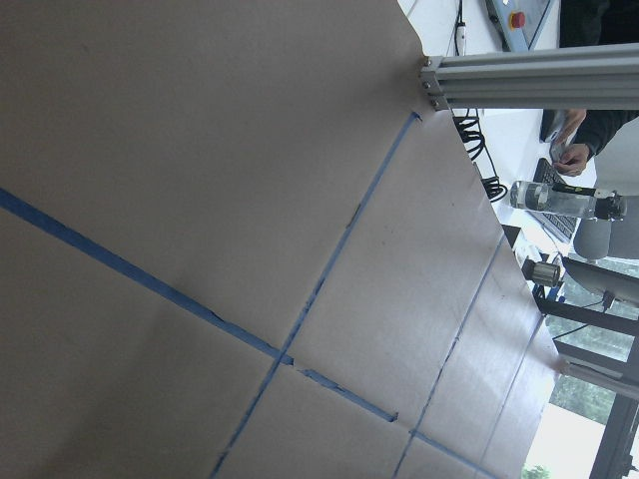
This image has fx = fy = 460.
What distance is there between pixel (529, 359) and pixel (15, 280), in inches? roughly 45.6 inches
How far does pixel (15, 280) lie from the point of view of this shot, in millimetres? roughly 298 millimetres
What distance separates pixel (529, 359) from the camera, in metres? roughly 1.163 metres
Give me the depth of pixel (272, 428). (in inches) roughly 19.9 inches
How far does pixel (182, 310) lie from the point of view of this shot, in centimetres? roughly 39.4 centimetres
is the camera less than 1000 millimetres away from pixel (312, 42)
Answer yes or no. yes
